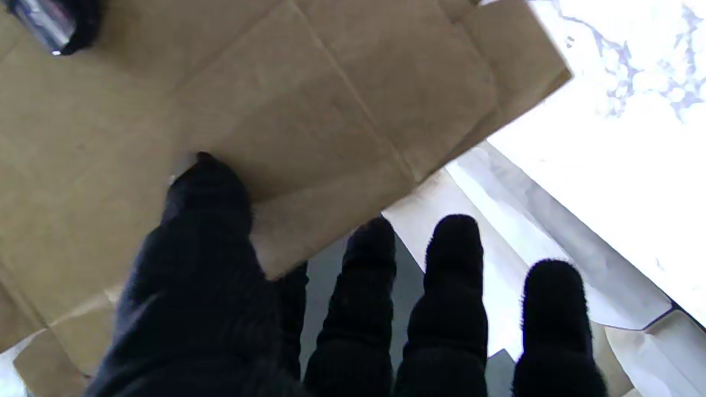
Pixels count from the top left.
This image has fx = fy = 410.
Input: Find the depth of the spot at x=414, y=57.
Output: 0.097 metres
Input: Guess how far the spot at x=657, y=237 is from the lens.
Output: 0.342 metres
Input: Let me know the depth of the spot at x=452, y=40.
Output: 0.095 metres
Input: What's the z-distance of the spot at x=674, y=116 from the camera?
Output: 0.248 metres
